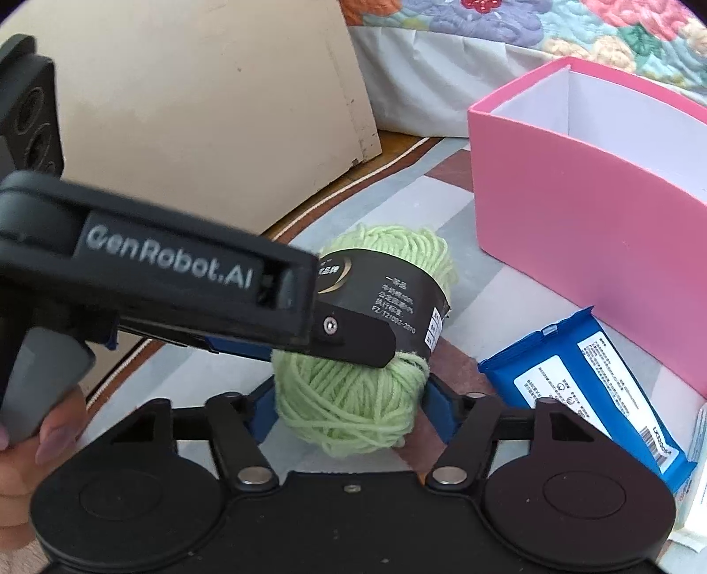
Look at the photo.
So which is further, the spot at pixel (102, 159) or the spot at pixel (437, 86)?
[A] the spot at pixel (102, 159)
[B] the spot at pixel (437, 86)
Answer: B
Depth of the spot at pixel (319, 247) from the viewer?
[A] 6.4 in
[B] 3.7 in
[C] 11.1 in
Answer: C
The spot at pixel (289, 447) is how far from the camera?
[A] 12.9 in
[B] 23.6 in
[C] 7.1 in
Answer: C
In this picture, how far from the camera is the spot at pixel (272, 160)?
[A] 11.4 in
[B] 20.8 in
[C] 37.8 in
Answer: A
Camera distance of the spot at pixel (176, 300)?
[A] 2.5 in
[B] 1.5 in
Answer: A
